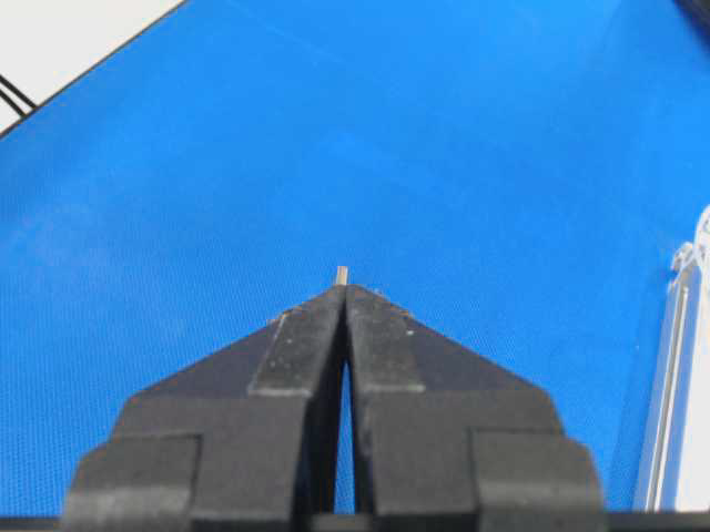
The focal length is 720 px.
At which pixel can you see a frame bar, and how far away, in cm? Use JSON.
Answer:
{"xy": [669, 388], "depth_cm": 27.8}

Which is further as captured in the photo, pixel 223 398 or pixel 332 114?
pixel 332 114

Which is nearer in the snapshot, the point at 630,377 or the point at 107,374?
the point at 107,374

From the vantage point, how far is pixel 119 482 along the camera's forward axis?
0.256 ft

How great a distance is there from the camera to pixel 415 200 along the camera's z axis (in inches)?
12.72

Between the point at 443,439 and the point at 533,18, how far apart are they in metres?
0.421

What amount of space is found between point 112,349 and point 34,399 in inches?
1.15

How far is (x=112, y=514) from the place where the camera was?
3.05 inches

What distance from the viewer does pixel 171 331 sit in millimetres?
254

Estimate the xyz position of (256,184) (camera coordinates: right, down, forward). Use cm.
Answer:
(-4.0, -3.9, 30.8)

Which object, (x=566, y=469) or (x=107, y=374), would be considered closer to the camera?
(x=566, y=469)

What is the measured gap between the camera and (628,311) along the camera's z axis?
30.8 centimetres

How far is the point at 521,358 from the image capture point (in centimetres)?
28.0

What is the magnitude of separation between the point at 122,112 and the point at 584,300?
0.216 m

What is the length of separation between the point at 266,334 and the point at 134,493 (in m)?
0.046

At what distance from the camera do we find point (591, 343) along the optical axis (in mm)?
293

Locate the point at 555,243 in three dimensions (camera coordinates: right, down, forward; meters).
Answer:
(0.092, -0.015, 0.325)

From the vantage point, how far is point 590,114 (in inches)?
15.54
